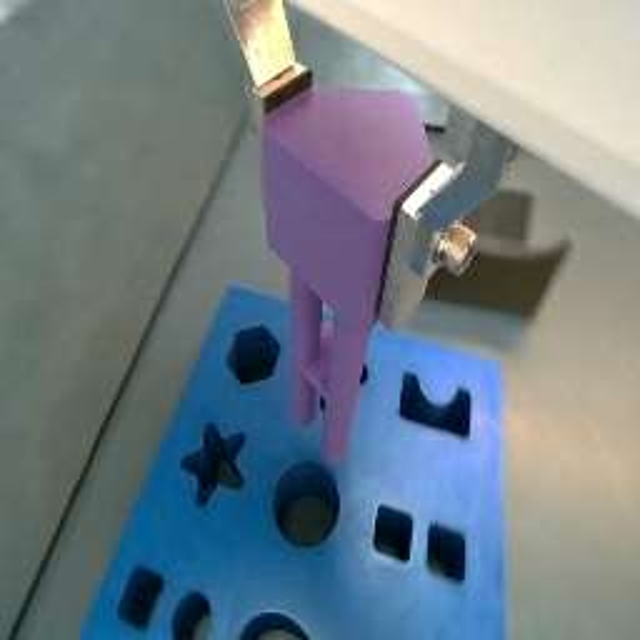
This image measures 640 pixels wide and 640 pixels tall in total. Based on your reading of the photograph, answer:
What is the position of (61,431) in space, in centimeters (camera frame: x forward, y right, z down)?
(29.8, -19.3, 6.3)

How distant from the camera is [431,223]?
0.364ft

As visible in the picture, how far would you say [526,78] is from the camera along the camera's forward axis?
0.208 ft

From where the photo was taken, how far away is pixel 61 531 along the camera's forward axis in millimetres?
291

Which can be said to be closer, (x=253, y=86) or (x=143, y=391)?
(x=253, y=86)

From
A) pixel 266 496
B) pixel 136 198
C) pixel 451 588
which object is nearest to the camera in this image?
pixel 451 588

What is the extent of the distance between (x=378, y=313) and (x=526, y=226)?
0.358 m

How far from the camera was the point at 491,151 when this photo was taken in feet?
0.295

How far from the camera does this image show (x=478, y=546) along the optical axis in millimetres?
237

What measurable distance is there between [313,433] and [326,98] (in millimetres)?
178

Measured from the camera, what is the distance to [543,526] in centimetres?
28.9

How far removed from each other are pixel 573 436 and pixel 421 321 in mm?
145

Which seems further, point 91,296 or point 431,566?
point 91,296

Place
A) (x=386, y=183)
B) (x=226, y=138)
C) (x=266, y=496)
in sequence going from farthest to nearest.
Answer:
(x=226, y=138) → (x=266, y=496) → (x=386, y=183)

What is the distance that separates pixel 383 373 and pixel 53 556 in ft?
0.860

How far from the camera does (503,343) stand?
1.205 ft

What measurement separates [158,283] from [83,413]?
119 mm

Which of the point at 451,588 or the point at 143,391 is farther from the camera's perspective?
the point at 143,391

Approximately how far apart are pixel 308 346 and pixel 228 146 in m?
0.388

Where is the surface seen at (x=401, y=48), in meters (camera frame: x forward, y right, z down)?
(0.076, 0.017, -0.040)

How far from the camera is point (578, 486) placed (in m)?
0.303

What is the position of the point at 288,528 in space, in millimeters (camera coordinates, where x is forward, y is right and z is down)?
(286, -17, 113)

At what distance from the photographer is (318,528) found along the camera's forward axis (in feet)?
0.935
